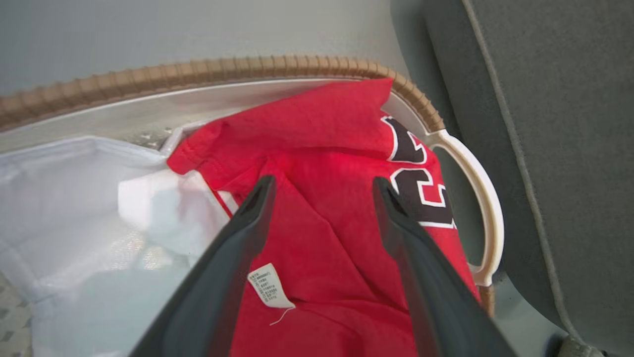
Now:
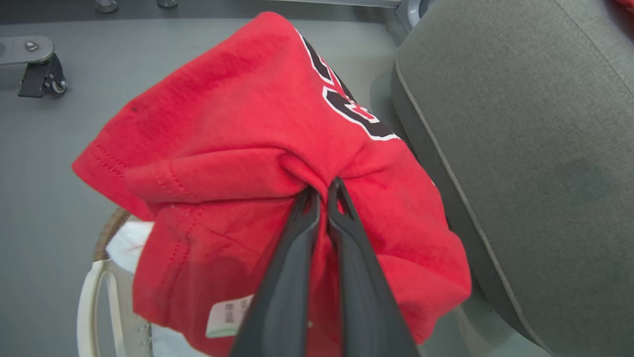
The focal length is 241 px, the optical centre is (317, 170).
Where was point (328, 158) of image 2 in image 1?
moved
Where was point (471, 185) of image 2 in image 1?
[538, 140]
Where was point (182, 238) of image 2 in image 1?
moved
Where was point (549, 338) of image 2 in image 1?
[587, 330]
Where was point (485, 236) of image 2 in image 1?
[539, 209]
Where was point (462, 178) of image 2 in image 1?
[525, 130]
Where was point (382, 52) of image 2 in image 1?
out of view
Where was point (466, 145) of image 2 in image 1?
[548, 80]
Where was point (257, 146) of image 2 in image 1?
moved
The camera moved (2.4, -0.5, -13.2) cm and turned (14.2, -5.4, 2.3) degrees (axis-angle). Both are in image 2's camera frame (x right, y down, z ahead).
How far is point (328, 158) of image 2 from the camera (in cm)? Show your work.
In image 1: it moved, so can't triangulate
Depth by eye: about 9.6 cm
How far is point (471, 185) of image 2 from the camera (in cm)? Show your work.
In image 1: (538, 140)
Lens distortion: too large to triangulate
Depth by eye: about 35.6 cm
